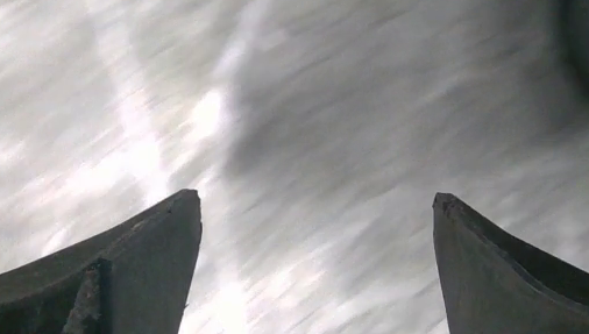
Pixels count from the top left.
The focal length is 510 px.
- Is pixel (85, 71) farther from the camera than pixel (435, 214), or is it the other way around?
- pixel (85, 71)
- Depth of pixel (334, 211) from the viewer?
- 0.177 m
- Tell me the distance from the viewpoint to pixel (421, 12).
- 0.156 m
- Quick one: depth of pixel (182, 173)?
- 0.176 m
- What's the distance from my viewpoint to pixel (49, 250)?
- 0.188 m
